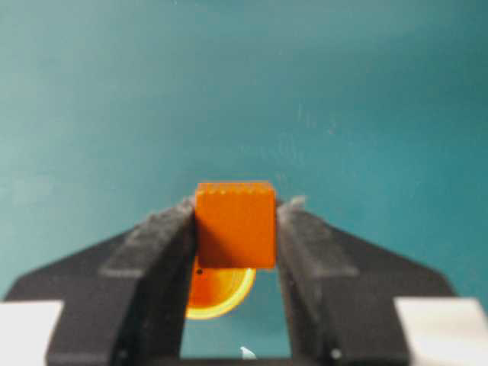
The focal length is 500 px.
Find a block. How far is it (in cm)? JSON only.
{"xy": [235, 224], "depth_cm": 13.8}
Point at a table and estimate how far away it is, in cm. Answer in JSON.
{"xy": [366, 91], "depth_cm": 34.8}
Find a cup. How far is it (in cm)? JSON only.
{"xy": [221, 288], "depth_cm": 28.2}
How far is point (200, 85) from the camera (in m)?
0.338
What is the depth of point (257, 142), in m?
0.333
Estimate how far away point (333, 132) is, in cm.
33.9
